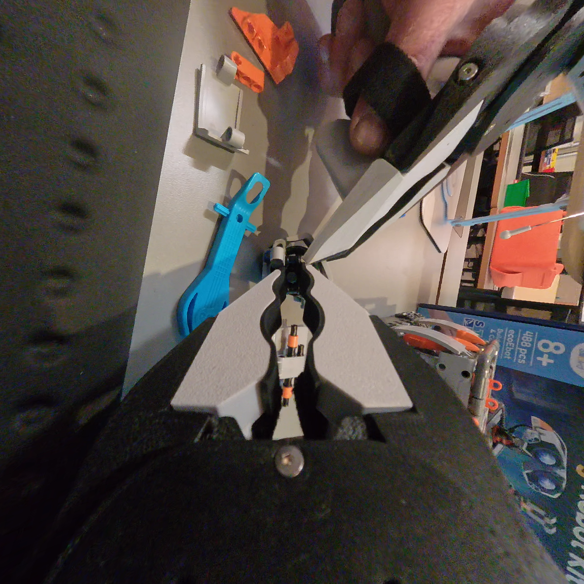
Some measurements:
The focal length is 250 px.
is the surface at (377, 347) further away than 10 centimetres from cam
no
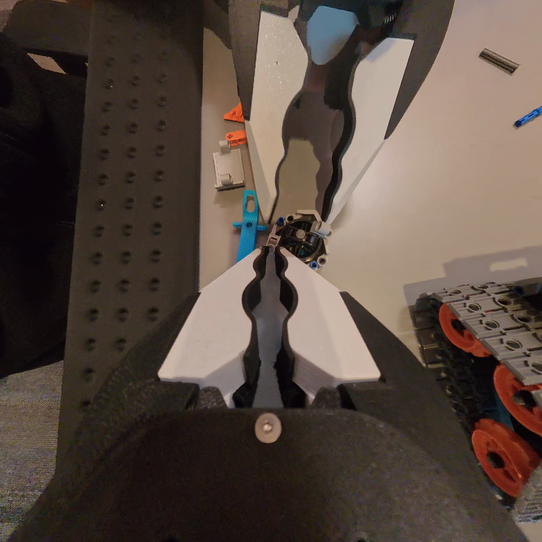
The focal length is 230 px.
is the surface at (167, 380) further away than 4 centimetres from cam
yes
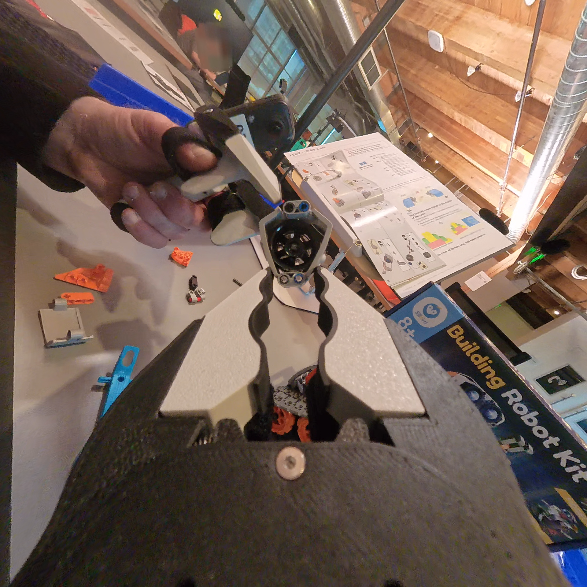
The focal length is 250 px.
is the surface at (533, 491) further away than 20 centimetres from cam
yes
